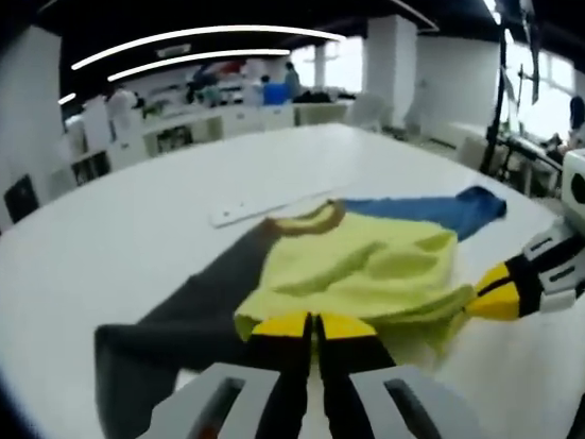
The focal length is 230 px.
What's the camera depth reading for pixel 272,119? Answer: 2.16 metres.
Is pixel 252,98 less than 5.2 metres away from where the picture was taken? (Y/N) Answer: Y.
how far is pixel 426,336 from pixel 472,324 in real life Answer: 0.06 metres.
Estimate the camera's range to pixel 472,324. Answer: 0.16 metres.
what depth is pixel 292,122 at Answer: 2.29 metres.
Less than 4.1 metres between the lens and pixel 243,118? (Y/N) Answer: Y.
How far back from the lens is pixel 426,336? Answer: 0.17 metres.
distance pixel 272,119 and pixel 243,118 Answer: 0.31 metres.
